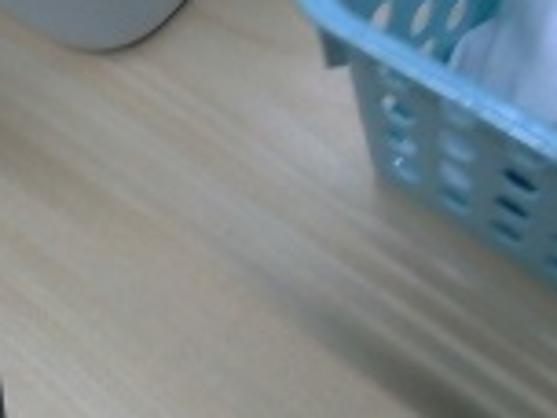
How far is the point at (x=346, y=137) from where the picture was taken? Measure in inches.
9 inches or so.
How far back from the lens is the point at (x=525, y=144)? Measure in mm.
Looks like 132 millimetres.
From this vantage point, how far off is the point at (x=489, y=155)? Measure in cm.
I'd say 16 centimetres.
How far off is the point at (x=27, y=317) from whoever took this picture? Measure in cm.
Approximately 23 centimetres.
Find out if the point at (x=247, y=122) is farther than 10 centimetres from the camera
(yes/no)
Yes.
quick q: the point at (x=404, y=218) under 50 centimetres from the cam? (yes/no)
Yes.
